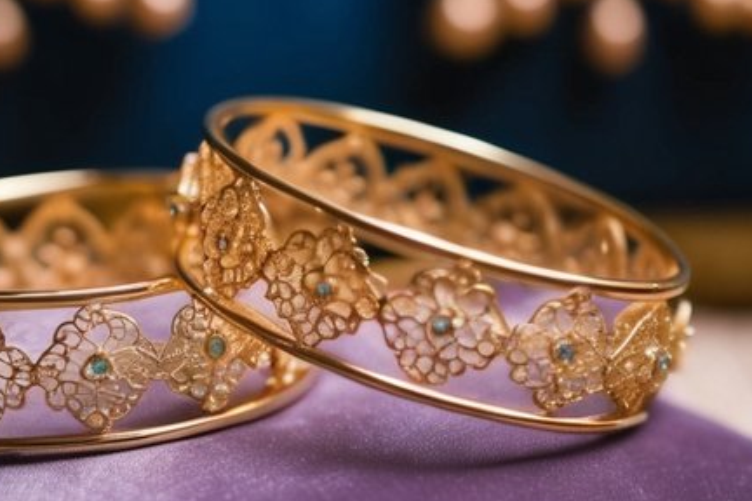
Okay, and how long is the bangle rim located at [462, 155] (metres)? 0.069m
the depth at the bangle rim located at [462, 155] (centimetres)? 40.1cm
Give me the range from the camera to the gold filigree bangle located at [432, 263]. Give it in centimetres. 34.0cm
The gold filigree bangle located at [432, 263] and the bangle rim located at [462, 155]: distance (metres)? 0.063m
